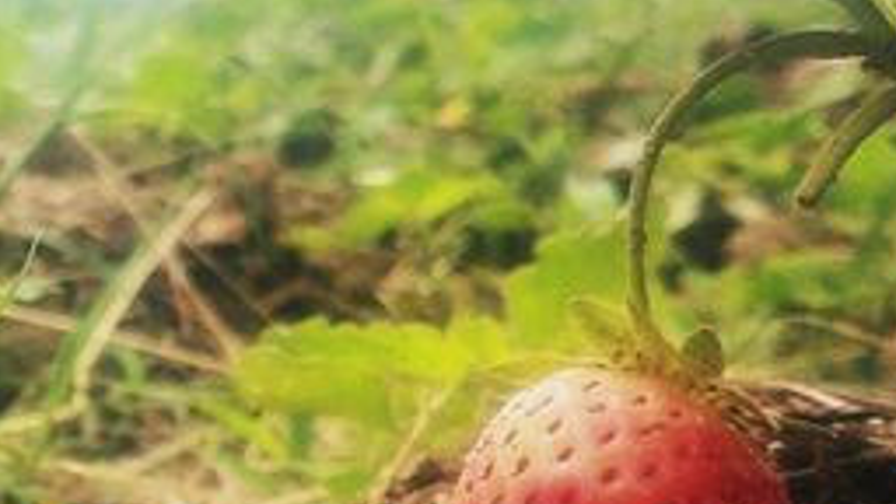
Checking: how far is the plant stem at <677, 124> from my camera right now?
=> Roughly 21.4 cm.
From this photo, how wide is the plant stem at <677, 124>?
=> Roughly 0.2 cm.
